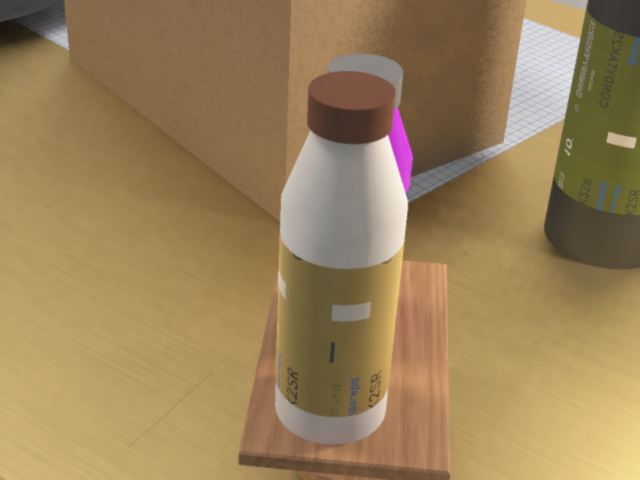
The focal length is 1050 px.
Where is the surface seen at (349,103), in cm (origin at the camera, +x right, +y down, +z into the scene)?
(1.0, -4.6, 35.2)

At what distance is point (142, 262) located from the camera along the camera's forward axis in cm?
63.3

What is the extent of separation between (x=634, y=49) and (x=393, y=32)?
0.493 ft

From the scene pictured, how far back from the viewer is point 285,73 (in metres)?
0.617

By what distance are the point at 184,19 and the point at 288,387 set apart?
351 millimetres

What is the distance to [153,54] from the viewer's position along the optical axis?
74.4 centimetres

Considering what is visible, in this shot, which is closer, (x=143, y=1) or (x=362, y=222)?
(x=362, y=222)

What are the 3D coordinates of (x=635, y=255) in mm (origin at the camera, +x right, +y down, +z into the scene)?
(193, 9, 645)

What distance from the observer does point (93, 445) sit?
506 millimetres

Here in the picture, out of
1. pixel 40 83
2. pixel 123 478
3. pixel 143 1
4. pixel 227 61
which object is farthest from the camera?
pixel 40 83

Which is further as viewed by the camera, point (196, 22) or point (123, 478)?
point (196, 22)

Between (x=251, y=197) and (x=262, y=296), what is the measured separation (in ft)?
0.346

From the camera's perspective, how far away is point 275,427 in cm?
42.9

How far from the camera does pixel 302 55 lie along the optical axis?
614mm

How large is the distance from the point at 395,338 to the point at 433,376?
0.029m

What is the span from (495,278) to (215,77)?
0.222 m

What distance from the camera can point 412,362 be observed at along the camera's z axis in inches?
18.37

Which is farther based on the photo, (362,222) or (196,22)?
(196,22)

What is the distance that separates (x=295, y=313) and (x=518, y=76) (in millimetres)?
537

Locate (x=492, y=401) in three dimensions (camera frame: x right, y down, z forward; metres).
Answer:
(0.089, 0.083, 0.545)

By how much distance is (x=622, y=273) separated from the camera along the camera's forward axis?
646mm

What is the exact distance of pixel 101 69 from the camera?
2.698ft

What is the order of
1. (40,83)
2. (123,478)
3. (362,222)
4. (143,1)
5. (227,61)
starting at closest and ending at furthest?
(362,222) → (123,478) → (227,61) → (143,1) → (40,83)
